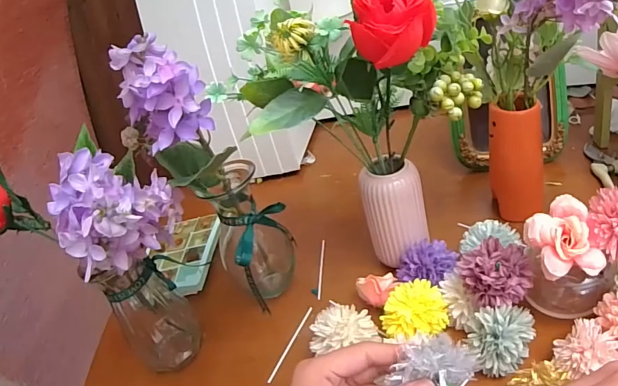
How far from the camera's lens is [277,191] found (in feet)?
2.172

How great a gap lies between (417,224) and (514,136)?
0.462 ft

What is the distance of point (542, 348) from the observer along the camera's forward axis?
0.310 meters

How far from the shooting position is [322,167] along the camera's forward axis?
68.6 centimetres

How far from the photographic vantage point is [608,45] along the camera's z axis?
278mm

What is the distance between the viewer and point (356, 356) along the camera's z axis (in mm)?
256

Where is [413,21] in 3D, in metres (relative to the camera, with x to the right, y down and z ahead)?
(0.057, -0.101, 0.233)

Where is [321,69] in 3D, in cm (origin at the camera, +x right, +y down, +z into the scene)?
(0.6, -9.1, 30.9)

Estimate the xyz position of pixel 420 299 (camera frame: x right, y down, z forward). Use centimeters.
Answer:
(9.5, 9.4, 35.7)

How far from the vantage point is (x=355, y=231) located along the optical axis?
1.771 ft

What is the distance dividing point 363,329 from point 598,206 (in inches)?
8.97

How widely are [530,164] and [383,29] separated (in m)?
0.281

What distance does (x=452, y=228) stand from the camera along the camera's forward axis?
1.718ft

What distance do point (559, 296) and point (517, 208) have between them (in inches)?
5.54

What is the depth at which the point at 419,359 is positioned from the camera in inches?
9.21

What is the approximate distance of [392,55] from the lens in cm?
24.1

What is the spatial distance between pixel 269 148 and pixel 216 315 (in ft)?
0.922
